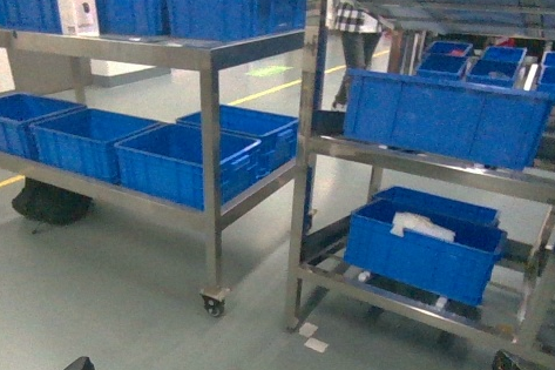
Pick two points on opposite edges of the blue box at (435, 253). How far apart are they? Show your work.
Real size ≈ 40.8 cm
Edge pixels: (350, 232), (492, 268)
Size in pixels = √((492 − 350)² + (268 − 232)²) = 146 px
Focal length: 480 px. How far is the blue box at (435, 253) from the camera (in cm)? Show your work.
Depth = focal length × real size ÷ size in pixels = 480 × 40.8 ÷ 146 = 134.1 cm
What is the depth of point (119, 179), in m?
1.77
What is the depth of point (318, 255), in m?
1.63
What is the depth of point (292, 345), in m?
1.59
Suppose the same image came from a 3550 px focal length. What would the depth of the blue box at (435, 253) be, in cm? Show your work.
Depth = focal length × real size ÷ size in pixels = 3550 × 40.8 ÷ 146 = 992.1 cm
